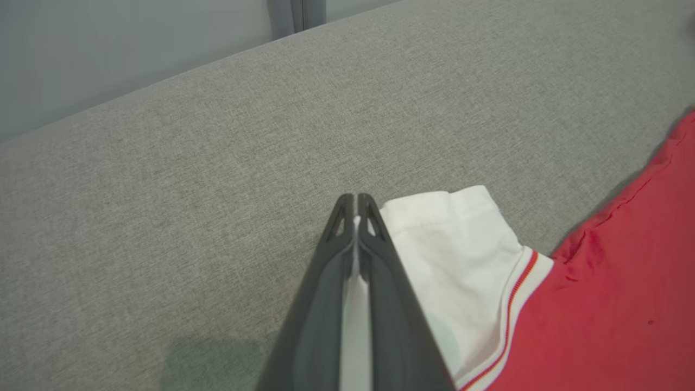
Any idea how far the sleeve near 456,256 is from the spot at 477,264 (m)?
Roughly 0.012 m
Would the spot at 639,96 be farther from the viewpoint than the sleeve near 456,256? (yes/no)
Yes
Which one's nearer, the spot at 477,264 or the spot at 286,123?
The spot at 477,264
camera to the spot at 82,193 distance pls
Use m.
Roughly 0.151 m
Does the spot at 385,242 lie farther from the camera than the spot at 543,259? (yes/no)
No
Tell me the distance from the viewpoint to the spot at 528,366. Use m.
Roughly 0.133 m
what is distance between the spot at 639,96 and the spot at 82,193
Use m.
Roughly 0.431 m
